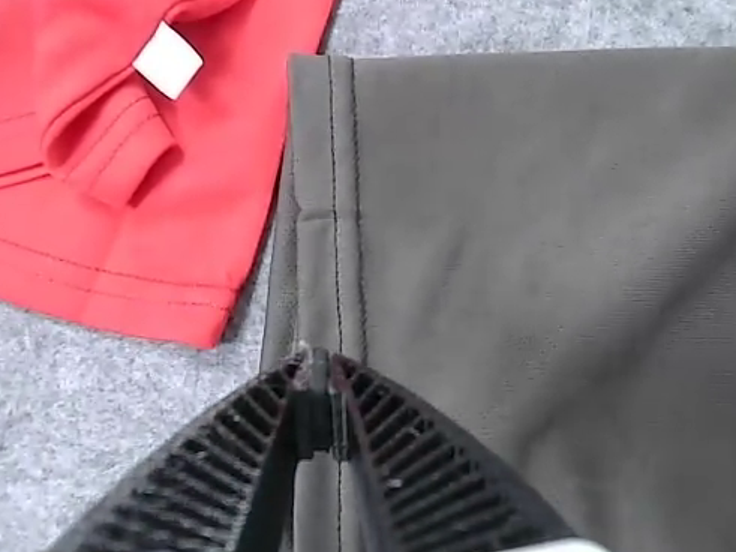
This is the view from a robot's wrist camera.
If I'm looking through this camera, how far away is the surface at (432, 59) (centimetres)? 19.8 centimetres
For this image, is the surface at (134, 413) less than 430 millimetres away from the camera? yes
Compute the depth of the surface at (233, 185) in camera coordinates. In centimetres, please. 20.0 centimetres
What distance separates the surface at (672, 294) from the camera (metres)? 0.180 metres
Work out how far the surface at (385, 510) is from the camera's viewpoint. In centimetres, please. 8.9 centimetres
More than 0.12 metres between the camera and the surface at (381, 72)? yes
